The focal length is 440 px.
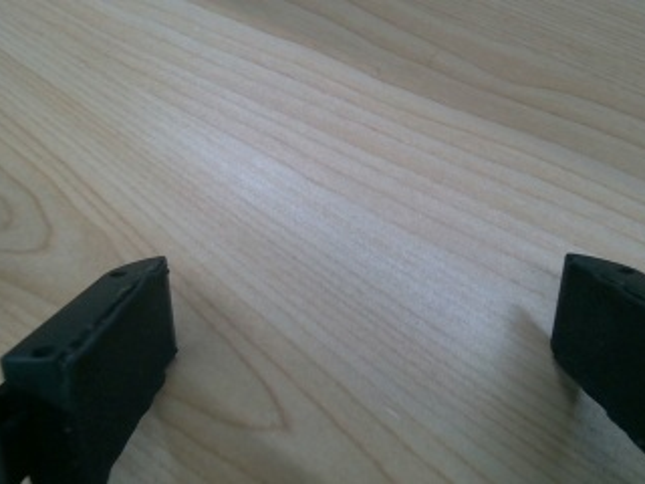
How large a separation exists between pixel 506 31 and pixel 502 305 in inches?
4.05

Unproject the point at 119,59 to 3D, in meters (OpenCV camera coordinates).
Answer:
(-0.068, -0.062, 0.147)

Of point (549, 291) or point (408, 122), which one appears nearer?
point (549, 291)

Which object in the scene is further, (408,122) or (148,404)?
(408,122)

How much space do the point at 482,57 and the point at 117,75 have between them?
121 mm

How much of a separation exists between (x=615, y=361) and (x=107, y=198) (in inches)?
4.83

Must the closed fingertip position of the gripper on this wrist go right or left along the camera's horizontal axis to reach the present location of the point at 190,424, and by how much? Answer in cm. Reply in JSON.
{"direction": "left", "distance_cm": 3.7}

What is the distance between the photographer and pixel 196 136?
0.131 meters

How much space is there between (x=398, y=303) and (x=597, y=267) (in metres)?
0.043

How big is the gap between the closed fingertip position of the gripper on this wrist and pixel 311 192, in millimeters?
27

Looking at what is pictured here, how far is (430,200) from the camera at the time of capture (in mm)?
119

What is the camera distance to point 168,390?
0.096m

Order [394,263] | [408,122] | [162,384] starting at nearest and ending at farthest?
1. [162,384]
2. [394,263]
3. [408,122]

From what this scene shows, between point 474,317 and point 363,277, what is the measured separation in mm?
28

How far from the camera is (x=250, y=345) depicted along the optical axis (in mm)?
101

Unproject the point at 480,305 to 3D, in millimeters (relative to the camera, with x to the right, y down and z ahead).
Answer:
(38, 15, 105)

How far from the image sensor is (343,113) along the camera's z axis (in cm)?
13.4

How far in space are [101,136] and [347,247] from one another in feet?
0.270

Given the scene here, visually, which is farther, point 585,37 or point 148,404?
point 585,37

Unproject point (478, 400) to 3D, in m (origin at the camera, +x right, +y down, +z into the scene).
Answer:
(0.034, 0.034, 0.095)

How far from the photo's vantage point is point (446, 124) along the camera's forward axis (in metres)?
0.132

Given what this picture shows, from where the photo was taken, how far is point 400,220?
0.116m

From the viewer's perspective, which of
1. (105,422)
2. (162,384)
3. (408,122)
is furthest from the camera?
(408,122)

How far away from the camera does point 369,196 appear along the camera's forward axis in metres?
0.120

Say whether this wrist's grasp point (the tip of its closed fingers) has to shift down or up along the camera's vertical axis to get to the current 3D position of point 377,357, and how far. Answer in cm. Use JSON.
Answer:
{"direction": "down", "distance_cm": 1.8}

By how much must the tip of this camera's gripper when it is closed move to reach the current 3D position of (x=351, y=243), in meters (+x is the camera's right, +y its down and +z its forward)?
(-0.002, -0.008, 0.001)

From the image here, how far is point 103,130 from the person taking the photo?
132mm
